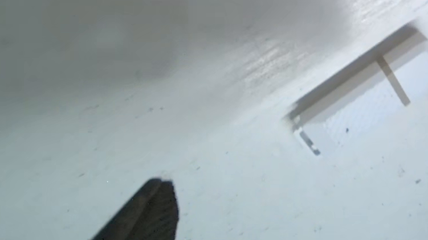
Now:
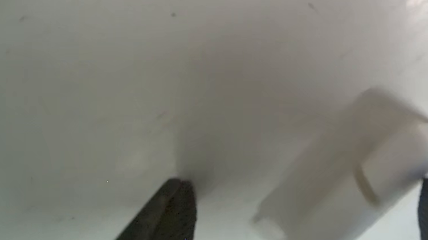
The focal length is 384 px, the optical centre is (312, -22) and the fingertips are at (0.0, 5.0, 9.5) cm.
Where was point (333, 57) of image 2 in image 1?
out of view
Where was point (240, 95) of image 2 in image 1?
[306, 15]
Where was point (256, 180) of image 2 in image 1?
[302, 76]
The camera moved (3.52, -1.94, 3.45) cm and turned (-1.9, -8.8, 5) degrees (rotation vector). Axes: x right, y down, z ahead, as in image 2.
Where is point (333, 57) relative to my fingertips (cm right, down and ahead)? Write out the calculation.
Match in image 1: out of view, so can't triangulate
Estimated depth ≈ 8.9 cm
Right of the camera = (x − centre x) × depth / focal length = (333 − 312) × 8.9 / 384 = 0.5 cm
Down from the camera = (y − centre y) × depth / focal length = (57 − (-22)) × 8.9 / 384 = 1.8 cm
Offset = (right, down, depth) − fingertips = (0.5, 1.8, 8.9) − (0.0, 5.0, 9.5) = (0.5, -3.2, -0.6) cm
Would the fingertips close on that exact spot? no
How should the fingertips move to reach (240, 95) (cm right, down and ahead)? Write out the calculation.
Match in image 1: (306, 15)
Lens distortion: small
With the camera's turn undone = (306, 15) rotated by (1.9, 8.8, -5) degrees = (368, 0)
Parallax in x = 368 − 240 = 128 px
Pixels from centre = 368 − 312 = 56 px
Depth = (focal length × move right − pixels from centre × move ahead) / parallax = (384 × 3.52 − 56 × 3.45) / 128 = (1351.68 − 193.2) / 128 = 1158.48 / 128 = 9.1 cm
Right of the camera ≈ -1.7 cm
Down from the camera ≈ 2.6 cm
Offset = (right, down, depth) − fingertips = (-1.7, 2.6, 9.1) − (0.0, 5.0, 9.5) = (-1.7, -2.4, -0.4) cm
Would the fingertips close on that exact spot? no
